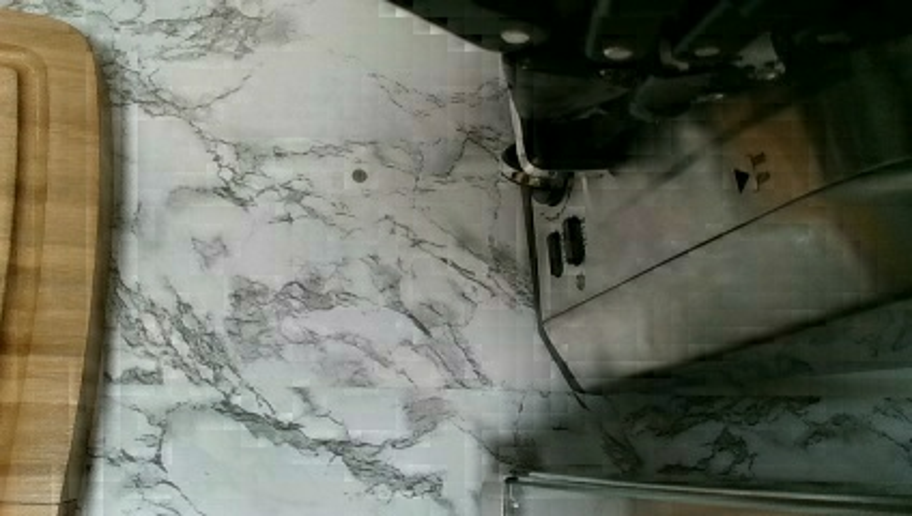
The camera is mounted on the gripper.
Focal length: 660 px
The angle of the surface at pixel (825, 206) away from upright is 20 deg.
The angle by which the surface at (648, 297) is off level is 88 deg.
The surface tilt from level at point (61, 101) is 1 deg.
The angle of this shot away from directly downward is 21 deg.
